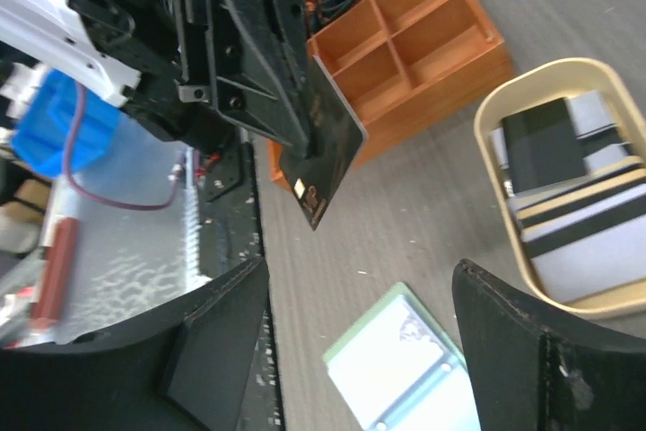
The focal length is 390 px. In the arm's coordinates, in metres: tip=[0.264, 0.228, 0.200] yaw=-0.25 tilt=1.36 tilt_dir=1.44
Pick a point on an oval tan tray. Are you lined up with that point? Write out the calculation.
Oval tan tray: pixel (569, 76)
Going straight down, the gripper lands at: (479, 338)
Gap right in the image ~ 0.105 m
Gap up in the image ~ 0.187 m
Image right, in the arm's axes = (cos(yaw), sin(yaw)) = (cos(-0.25), sin(-0.25)) = (0.969, -0.247)
Image up, in the arm's axes = (-sin(yaw), cos(yaw)) = (0.247, 0.969)
Move = gap right * image right + gap up * image up = 0.105 * (0.969, -0.247) + 0.187 * (0.247, 0.969) = (0.148, 0.155) m
Goal = tip + move = (0.264, 0.228) + (0.148, 0.155) = (0.412, 0.383) m
Length of the move = sqrt(0.148**2 + 0.155**2) = 0.214 m
Lined up (within 0.02 m)? 0.214 >= 0.02, so no
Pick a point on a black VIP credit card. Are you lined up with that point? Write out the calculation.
Black VIP credit card: pixel (312, 174)
Going straight down, the gripper lands at: (479, 338)
Gap right in the image ~ -0.042 m
Gap up in the image ~ 0.069 m
Image right, in the arm's axes = (cos(yaw), sin(yaw)) = (cos(-0.25), sin(-0.25)) = (0.969, -0.247)
Image up, in the arm's axes = (-sin(yaw), cos(yaw)) = (0.247, 0.969)
Move = gap right * image right + gap up * image up = -0.042 * (0.969, -0.247) + 0.069 * (0.247, 0.969) = (-0.024, 0.077) m
Goal = tip + move = (0.264, 0.228) + (-0.024, 0.077) = (0.240, 0.305) m
Length of the move = sqrt((-0.024)**2 + 0.077**2) = 0.081 m
Lined up (within 0.02 m)? 0.081 >= 0.02, so no
